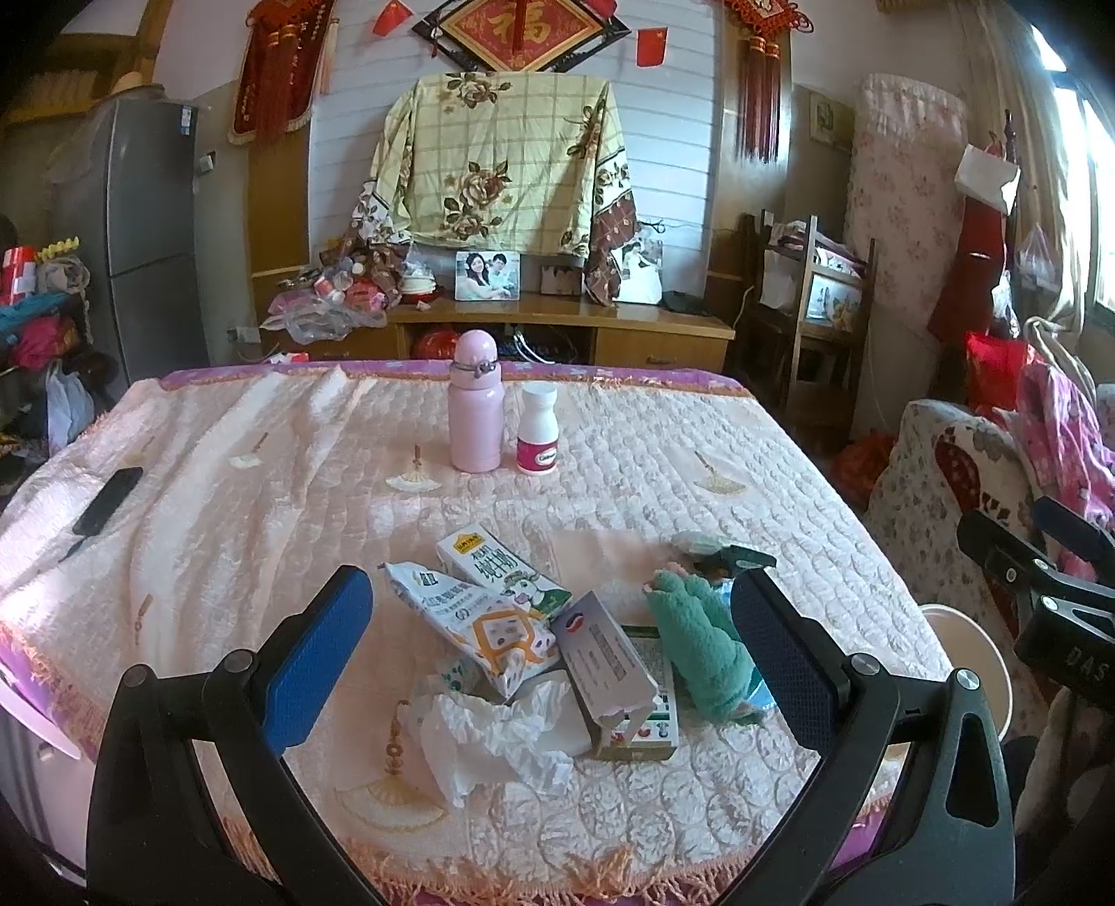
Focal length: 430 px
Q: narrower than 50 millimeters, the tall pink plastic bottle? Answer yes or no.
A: no
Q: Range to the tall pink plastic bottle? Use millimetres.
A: about 463 millimeters
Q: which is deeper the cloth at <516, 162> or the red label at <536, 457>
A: the cloth
